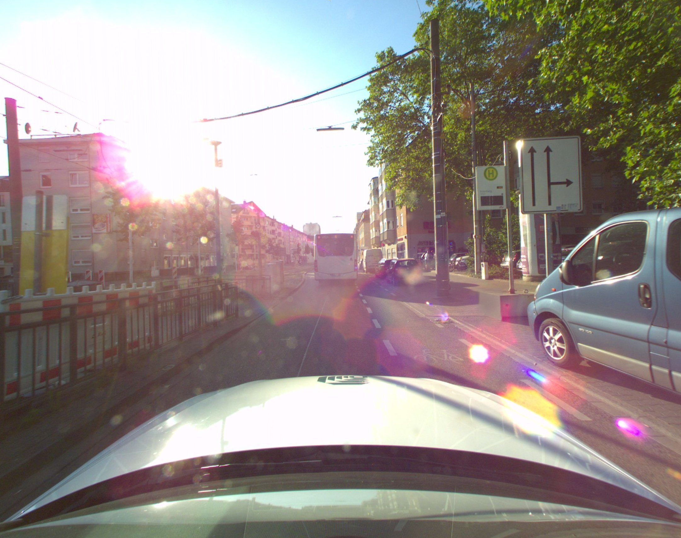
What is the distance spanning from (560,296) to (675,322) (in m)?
1.39

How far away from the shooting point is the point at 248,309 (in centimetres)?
940

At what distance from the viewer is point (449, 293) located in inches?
457

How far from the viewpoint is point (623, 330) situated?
3.15 meters

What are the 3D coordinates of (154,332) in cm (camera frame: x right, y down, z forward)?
(-294, 99, 485)

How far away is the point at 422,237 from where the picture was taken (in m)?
34.3

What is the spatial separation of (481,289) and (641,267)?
9.73 meters

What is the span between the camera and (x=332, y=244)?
1744 cm

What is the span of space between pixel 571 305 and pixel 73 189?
42002mm

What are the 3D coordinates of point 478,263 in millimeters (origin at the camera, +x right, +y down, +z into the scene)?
(7814, -320, 17353)

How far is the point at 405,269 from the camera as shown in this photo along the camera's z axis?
16655mm

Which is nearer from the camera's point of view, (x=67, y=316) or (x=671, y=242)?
(x=671, y=242)

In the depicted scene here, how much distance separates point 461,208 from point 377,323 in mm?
30414

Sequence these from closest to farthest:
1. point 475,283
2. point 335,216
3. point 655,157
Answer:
point 655,157 < point 475,283 < point 335,216

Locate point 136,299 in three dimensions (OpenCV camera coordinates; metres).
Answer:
(-3.02, 0.44, 4.51)

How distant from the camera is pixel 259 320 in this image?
7.91 metres

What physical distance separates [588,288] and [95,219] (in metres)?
39.8

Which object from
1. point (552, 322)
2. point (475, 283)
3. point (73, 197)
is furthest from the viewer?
point (73, 197)

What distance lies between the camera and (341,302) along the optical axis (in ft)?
36.4

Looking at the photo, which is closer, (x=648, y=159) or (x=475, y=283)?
(x=648, y=159)

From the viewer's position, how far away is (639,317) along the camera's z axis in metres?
2.98

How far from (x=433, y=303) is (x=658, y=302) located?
7.21m

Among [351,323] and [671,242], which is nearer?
[671,242]
